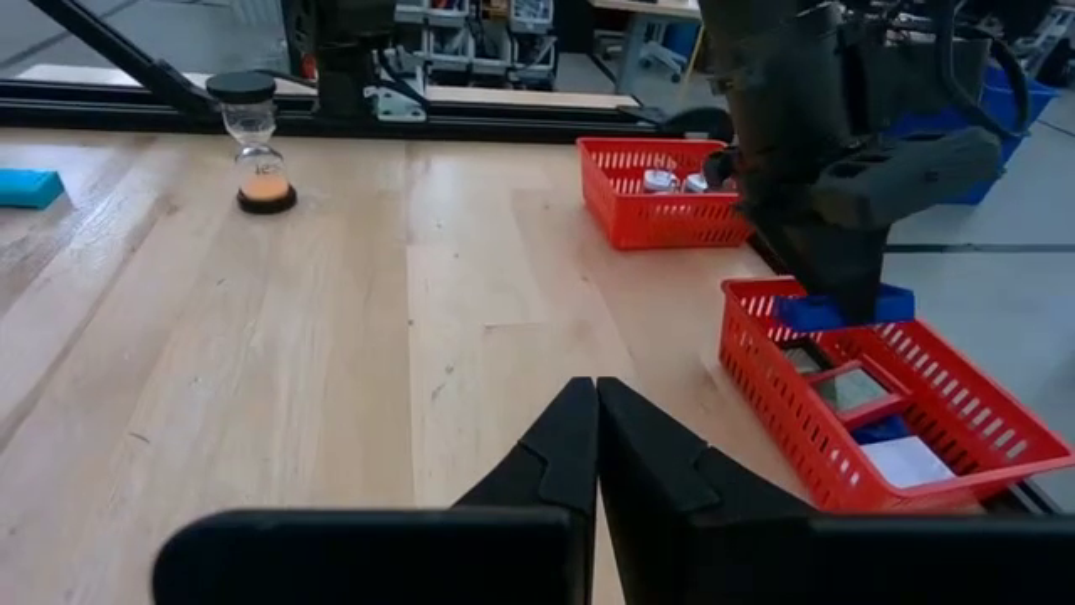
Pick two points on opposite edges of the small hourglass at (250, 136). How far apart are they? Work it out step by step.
True size ≈ 10.6 cm
Opposite edges: (238, 72), (265, 212)
Apparent size = √((265 - 238)² + (212 - 72)²) = 143 px
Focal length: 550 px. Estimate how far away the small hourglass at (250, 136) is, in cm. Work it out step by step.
Distance = focal length · true size / apparent size = 550 · 10.6 / 143 = 40.8 cm
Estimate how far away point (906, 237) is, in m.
2.335
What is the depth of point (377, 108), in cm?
58.1
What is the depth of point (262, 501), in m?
0.251
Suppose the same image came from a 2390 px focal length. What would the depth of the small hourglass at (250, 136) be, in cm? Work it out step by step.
Distance = focal length · true size / apparent size = 2390 · 10.6 / 143 = 177.2 cm
